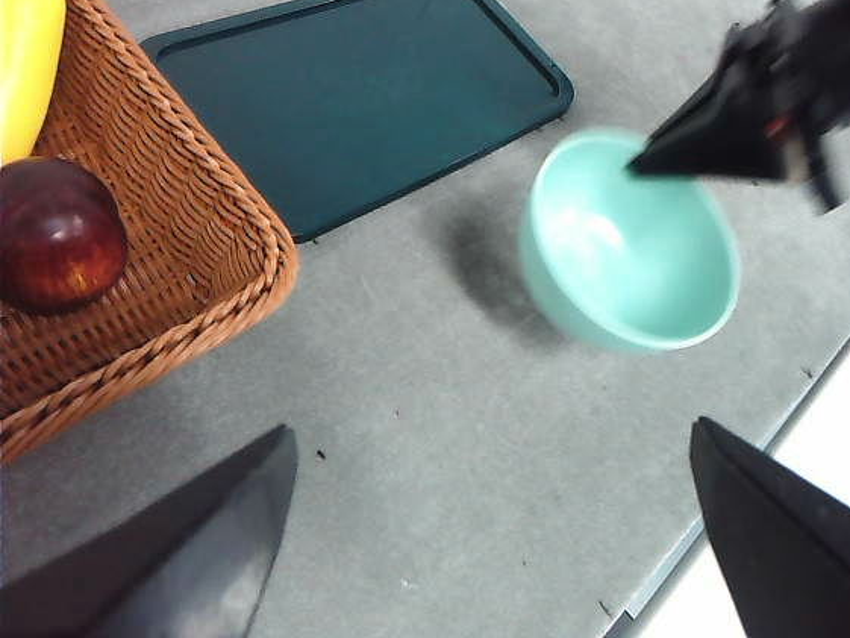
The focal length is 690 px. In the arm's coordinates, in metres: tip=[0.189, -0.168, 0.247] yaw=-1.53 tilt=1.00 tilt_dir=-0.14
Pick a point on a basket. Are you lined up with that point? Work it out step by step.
Basket: at (209, 267)
Where the gripper would land if it went straight down: (360, 637)
Error right in the image ≈ -0.096 m
Error up in the image ≈ 0.156 m
Image right, in the arm's axes = (cos(yaw), sin(yaw)) = (cos(-1.53), sin(-1.53)) = (0.041, -0.999)
Image up, in the arm's axes = (-sin(yaw), cos(yaw)) = (0.999, 0.041)
Move = error right × image right + error up × image up = -0.096 × (0.041, -0.999) + 0.156 × (0.999, 0.041) = (0.152, 0.102) m
Goal = tip + move = (0.189, -0.168) + (0.152, 0.102) = (0.341, -0.066) m
Length of the move = √(0.152² + 0.102²) = 0.183 m
Lined up (within 0.02 m)? 0.183 ≥ 0.02, so no
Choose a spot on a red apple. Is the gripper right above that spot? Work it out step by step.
Red apple: at (62, 229)
Where the gripper would land if it went straight down: (360, 637)
Error right in the image ≈ -0.145 m
Error up in the image ≈ 0.133 m
Image right, in the arm's axes = (cos(yaw), sin(yaw)) = (cos(-1.53), sin(-1.53)) = (0.041, -0.999)
Image up, in the arm's axes = (-sin(yaw), cos(yaw)) = (0.999, 0.041)
Move = error right × image right + error up × image up = -0.145 × (0.041, -0.999) + 0.133 × (0.999, 0.041) = (0.127, 0.150) m
Goal = tip + move = (0.189, -0.168) + (0.127, 0.150) = (0.316, -0.018) m
Length of the move = √(0.127² + 0.150²) = 0.197 m
Lined up (within 0.02 m)? 0.197 ≥ 0.02, so no
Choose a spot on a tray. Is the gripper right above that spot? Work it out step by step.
Tray: at (355, 93)
Where the gripper would land if it went straight down: (360, 637)
Error right in the image ≈ -0.042 m
Error up in the image ≈ 0.317 m
Image right, in the arm's axes = (cos(yaw), sin(yaw)) = (cos(-1.53), sin(-1.53)) = (0.041, -0.999)
Image up, in the arm's axes = (-sin(yaw), cos(yaw)) = (0.999, 0.041)
Move = error right × image right + error up × image up = -0.042 × (0.041, -0.999) + 0.317 × (0.999, 0.041) = (0.315, 0.055) m
Goal = tip + move = (0.189, -0.168) + (0.315, 0.055) = (0.504, -0.113) m
Length of the move = √(0.315² + 0.055²) = 0.320 m
Lined up (within 0.02 m)? 0.320 ≥ 0.02, so no
